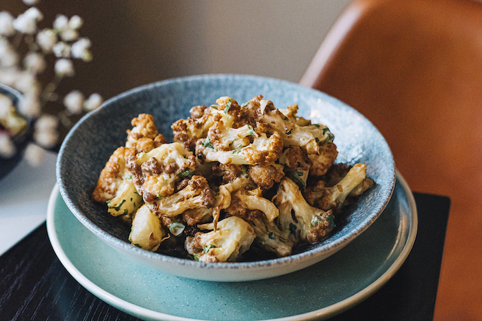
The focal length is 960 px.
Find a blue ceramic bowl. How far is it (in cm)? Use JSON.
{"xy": [180, 104], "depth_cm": 65.2}
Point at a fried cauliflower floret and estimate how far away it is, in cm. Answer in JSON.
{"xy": [239, 146], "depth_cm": 54.4}
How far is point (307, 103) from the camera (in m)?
0.645
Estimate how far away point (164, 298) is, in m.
0.527
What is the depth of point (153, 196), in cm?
52.9
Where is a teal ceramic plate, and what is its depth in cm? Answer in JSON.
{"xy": [239, 298], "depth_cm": 52.9}
